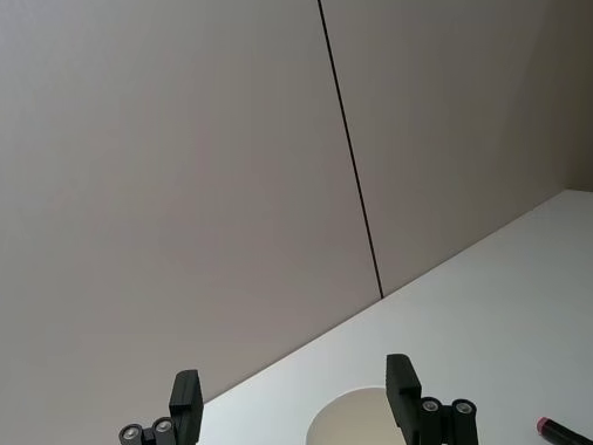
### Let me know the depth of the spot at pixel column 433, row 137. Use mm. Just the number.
638

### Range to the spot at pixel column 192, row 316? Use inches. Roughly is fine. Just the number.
19

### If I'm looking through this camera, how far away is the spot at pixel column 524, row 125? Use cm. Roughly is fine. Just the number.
74

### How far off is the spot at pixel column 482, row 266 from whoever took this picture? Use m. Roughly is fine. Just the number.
0.66

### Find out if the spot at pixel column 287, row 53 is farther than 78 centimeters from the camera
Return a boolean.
False

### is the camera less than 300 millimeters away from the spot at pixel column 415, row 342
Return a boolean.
False

